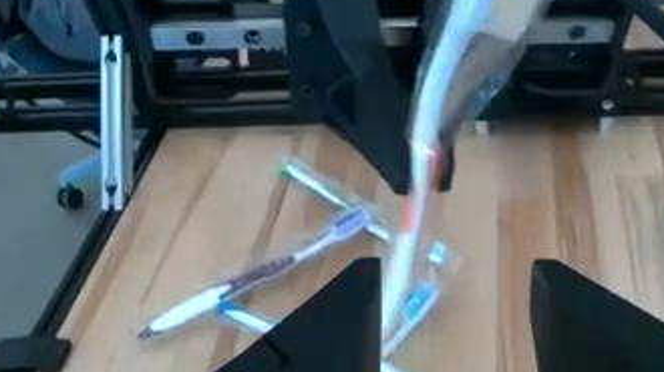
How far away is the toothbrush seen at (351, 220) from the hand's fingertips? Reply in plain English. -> The toothbrush seen at (351, 220) is 40 centimetres away.
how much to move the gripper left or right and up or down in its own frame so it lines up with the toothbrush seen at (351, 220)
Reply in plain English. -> Shift 5 centimetres left and 16 centimetres down.
